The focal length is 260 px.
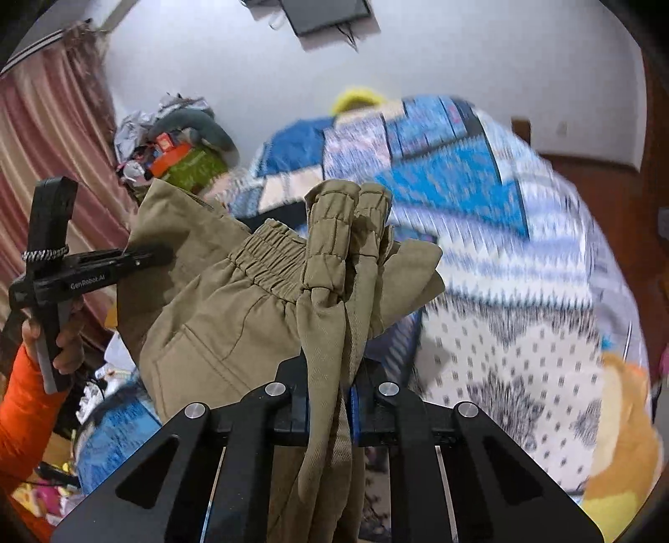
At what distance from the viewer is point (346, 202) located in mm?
115

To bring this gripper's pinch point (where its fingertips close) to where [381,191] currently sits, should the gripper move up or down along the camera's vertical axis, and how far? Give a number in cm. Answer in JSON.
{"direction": "up", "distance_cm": 7.8}

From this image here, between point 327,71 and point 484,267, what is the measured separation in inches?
52.85

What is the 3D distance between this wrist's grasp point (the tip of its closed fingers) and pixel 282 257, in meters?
0.082

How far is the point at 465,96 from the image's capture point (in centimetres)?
97.4

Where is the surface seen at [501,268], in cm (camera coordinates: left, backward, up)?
(-21.9, -27.0, 1.1)

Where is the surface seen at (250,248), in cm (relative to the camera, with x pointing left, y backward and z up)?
(6.0, -19.5, 2.2)

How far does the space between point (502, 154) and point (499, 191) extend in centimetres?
10.1

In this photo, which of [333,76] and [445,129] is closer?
[445,129]

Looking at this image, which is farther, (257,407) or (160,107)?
(160,107)

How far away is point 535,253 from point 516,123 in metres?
0.646

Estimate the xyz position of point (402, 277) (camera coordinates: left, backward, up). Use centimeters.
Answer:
(-3.6, -12.0, 0.0)

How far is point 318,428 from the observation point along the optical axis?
71 millimetres

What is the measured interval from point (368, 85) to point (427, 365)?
55.30 inches

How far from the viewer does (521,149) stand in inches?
12.84

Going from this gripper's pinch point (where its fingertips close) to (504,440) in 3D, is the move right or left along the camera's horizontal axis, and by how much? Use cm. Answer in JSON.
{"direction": "right", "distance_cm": 4.8}

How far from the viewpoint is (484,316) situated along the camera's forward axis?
0.256m

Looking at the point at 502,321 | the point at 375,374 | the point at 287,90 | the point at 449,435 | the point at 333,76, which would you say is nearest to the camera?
the point at 449,435

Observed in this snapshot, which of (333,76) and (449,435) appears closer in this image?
(449,435)

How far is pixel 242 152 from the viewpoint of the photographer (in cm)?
155.2

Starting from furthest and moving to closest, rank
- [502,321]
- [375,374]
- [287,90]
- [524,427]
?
[287,90], [502,321], [524,427], [375,374]

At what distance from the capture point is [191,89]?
118.2cm

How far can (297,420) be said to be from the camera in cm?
6.9

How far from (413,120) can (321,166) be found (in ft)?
0.843

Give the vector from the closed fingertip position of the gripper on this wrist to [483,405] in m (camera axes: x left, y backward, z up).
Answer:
(-0.133, -0.043, -0.074)

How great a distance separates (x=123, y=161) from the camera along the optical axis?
129.4 cm

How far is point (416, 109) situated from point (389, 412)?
2.164 ft
